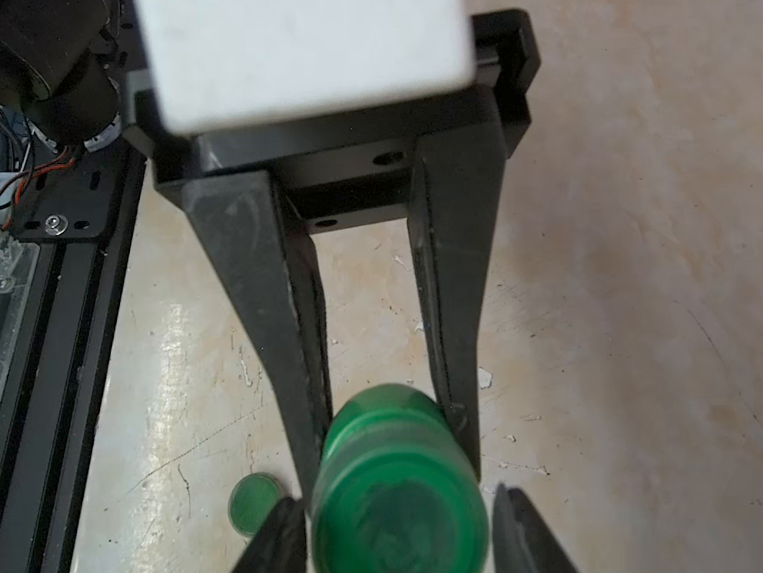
Starting at the green jar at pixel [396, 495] in the picture, which direction, left or right, leads horizontally to the lid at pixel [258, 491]? -> Left
With one ping from a sonar on the camera, would it pick up the echo off the lid after the one off the green jar? -> Yes
Horizontally in the camera view, the space between the lid and the green jar lies on which side of the green jar, right or left? -> Left
Would the lid take up more of the picture if it were relocated to the green jar's position? -> Yes
